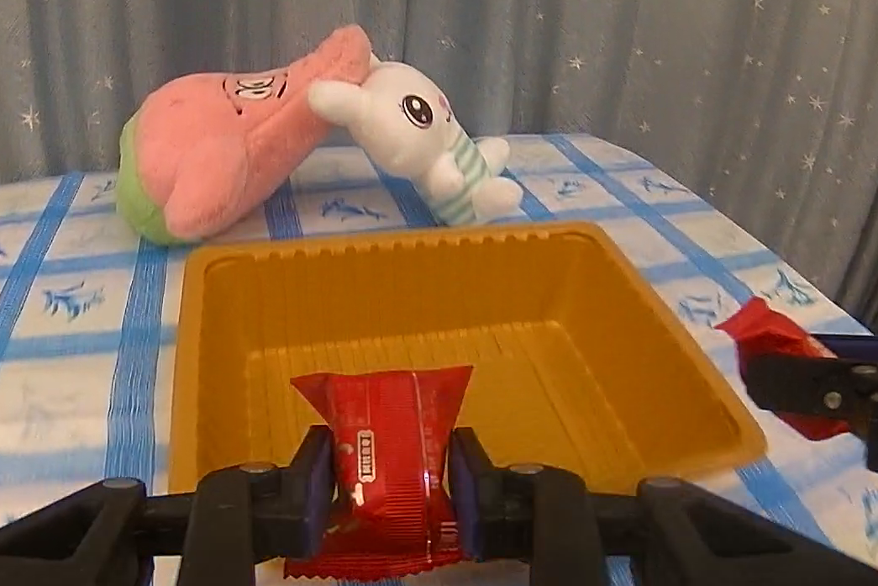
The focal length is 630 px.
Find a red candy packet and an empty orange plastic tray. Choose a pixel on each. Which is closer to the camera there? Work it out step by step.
Red candy packet: at (391, 430), depth ≈ 14.0 cm
Empty orange plastic tray: at (588, 295), depth ≈ 40.1 cm
Depths: 14.0 < 40.1
Answer: red candy packet
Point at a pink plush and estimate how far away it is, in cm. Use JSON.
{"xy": [235, 152], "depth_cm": 45.6}
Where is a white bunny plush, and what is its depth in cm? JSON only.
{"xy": [420, 135], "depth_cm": 47.4}
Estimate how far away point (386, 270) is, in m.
0.39
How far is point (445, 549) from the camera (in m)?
0.13
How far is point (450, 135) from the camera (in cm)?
50.1
